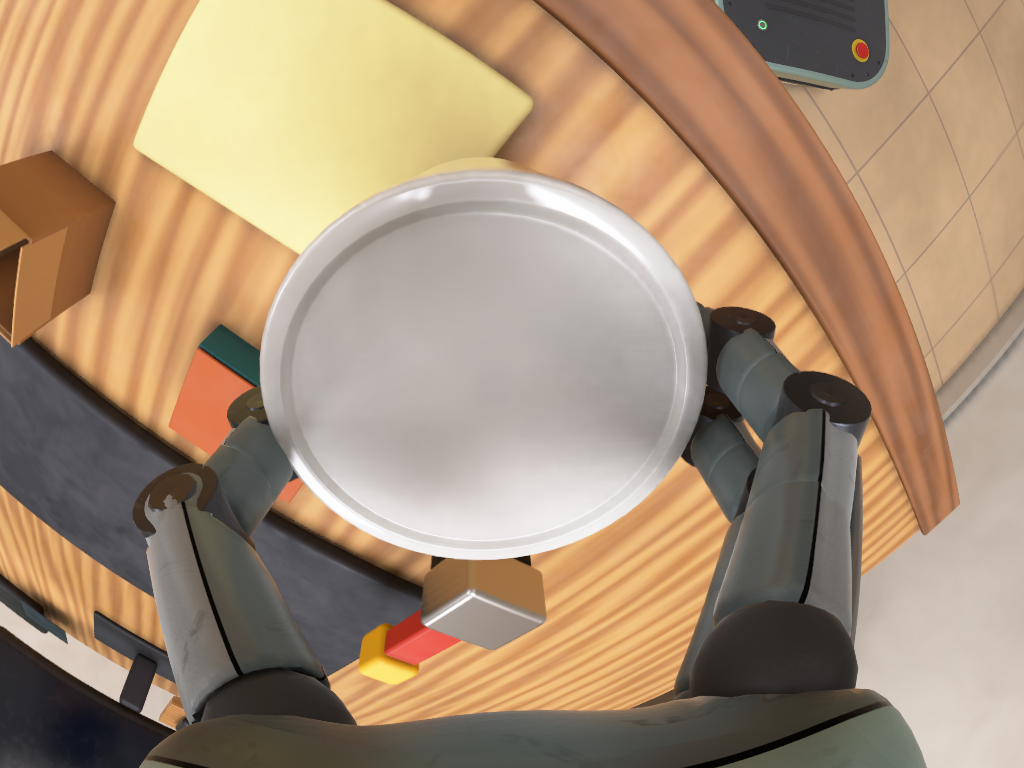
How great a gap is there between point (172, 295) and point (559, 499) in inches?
13.05

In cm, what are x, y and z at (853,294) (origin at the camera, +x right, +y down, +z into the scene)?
(26.6, -7.0, 30.0)

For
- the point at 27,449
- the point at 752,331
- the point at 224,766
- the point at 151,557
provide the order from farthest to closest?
the point at 27,449, the point at 752,331, the point at 151,557, the point at 224,766

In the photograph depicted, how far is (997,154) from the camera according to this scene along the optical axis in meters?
0.84

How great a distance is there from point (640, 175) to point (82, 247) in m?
0.39

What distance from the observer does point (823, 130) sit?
88.4 centimetres

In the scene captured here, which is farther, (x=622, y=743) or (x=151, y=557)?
(x=151, y=557)

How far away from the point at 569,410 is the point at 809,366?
344 millimetres

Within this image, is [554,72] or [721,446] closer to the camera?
[721,446]

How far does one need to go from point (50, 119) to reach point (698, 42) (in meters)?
0.46

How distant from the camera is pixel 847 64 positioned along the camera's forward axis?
0.60 meters

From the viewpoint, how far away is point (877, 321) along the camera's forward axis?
0.31 metres

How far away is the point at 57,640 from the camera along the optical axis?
1691mm

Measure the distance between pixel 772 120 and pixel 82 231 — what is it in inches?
18.24

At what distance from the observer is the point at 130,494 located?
36.7 cm

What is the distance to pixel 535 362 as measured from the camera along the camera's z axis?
0.298 ft

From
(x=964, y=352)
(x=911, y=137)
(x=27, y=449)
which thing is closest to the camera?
(x=27, y=449)

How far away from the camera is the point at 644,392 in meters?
0.10

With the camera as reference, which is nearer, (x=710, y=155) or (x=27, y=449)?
(x=710, y=155)

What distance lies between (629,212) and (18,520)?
0.93 m

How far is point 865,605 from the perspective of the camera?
1.23 metres

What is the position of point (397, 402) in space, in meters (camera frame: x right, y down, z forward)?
(-0.023, 0.004, 0.093)

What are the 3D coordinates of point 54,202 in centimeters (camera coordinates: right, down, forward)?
(-30.4, -12.1, 19.4)
